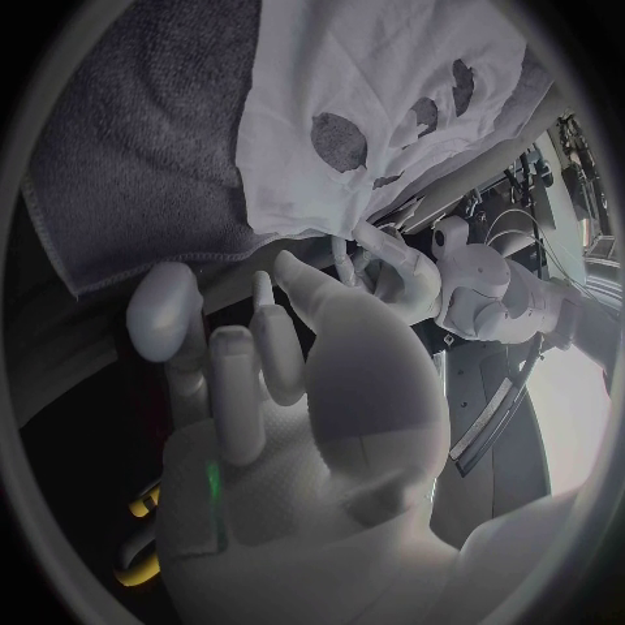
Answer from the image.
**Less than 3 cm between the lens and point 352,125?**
no

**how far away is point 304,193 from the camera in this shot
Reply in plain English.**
That's 9.5 cm.

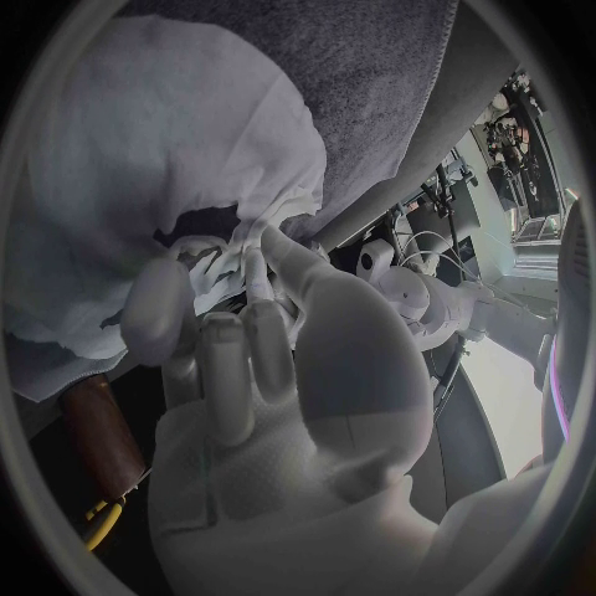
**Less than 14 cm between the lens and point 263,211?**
yes

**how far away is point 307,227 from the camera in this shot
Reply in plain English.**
That's 20.0 cm.

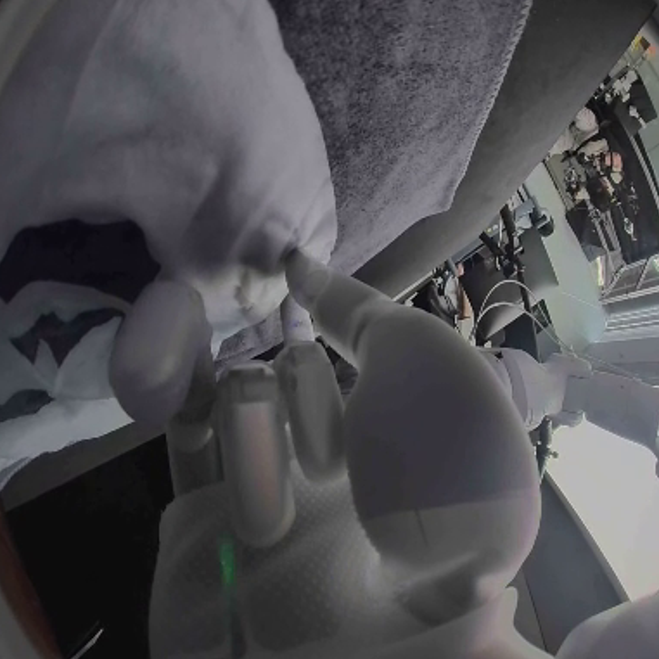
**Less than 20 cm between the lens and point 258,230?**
yes

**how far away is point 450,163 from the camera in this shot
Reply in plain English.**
That's 11.4 cm.

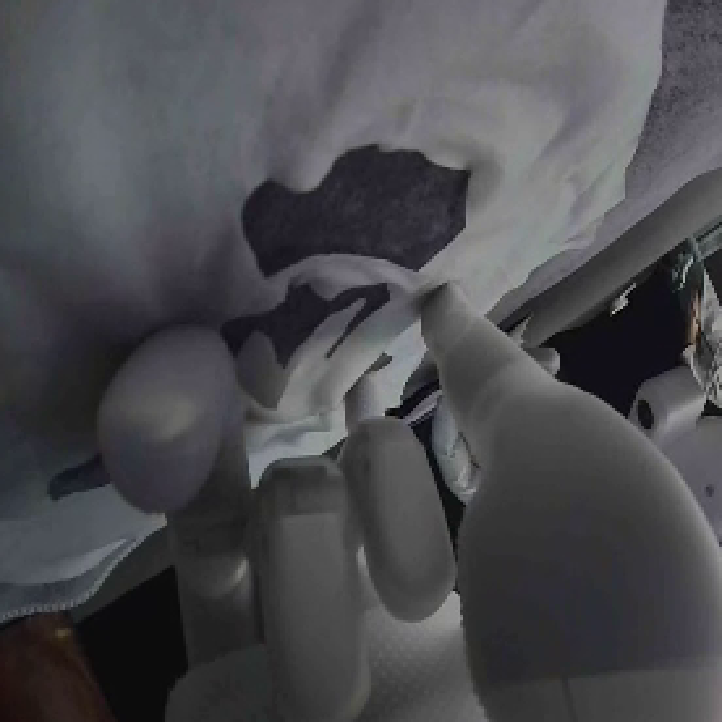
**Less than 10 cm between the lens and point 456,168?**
yes

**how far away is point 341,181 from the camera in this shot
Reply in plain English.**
That's 5.8 cm.

